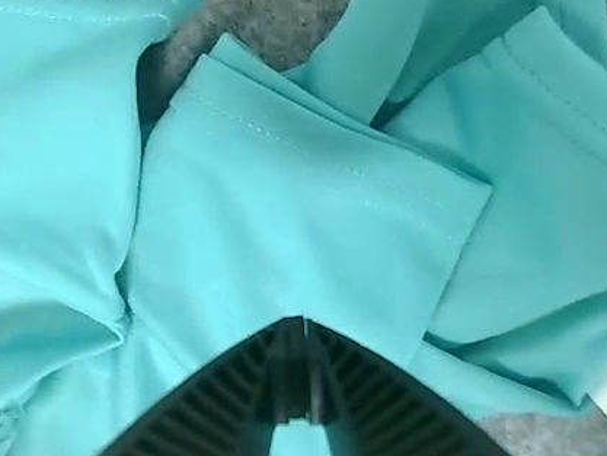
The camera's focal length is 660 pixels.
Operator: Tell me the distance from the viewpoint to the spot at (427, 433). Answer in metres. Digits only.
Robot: 0.10
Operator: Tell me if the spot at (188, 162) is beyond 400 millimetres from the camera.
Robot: No
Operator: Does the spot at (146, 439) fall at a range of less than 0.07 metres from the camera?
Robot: No
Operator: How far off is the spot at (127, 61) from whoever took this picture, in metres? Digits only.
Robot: 0.16
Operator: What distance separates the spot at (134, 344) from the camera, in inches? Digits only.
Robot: 7
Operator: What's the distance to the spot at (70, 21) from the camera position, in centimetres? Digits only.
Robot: 17
